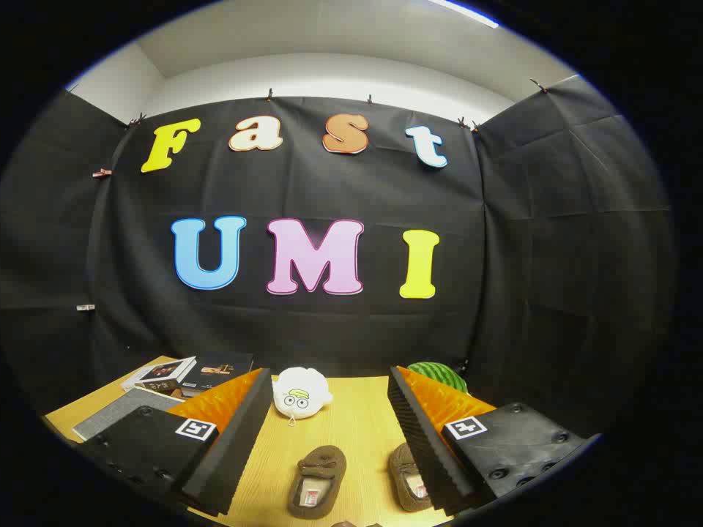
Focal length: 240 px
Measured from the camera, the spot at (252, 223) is 84.1 cm away.
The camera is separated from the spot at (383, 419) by 49.5 cm.
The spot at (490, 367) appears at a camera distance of 90.0 cm.
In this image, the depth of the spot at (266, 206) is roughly 85.0 cm.
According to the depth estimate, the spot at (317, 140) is 88.4 cm from the camera.
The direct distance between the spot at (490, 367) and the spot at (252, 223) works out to 126.9 cm.
